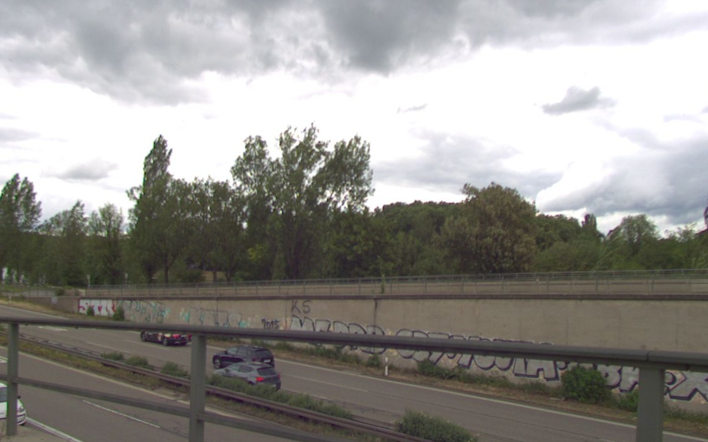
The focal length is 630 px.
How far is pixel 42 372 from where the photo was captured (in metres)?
33.7

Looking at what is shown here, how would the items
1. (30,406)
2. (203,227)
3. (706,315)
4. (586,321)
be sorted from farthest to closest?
(203,227) > (586,321) > (706,315) > (30,406)

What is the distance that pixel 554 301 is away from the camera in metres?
34.0

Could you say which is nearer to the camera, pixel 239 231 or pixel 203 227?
pixel 203 227

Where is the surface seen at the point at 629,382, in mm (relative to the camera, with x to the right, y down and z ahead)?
(13386, 7727, 31575)

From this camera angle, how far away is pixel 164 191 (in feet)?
231

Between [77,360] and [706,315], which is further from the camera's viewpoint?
[77,360]

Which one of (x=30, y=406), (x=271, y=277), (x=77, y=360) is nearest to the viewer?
(x=30, y=406)

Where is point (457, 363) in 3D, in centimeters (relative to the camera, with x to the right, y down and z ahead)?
(604, 814, 3709)

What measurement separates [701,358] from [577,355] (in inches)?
217

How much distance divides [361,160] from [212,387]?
135 ft

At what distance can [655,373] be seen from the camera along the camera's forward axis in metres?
30.9

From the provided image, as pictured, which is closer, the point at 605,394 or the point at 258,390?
the point at 258,390

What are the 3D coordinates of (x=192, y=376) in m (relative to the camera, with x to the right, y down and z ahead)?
(-9.36, 8.68, 35.28)

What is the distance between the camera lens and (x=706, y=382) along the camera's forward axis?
29668 millimetres

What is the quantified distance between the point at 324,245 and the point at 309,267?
550 cm

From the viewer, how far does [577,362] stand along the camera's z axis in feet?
109

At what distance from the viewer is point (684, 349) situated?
30288 mm

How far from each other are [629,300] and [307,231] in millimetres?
35401

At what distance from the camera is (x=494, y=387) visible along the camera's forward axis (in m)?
35.0

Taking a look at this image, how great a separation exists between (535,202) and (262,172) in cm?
3273

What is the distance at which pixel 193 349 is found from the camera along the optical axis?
151 feet

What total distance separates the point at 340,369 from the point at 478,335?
8.96 metres
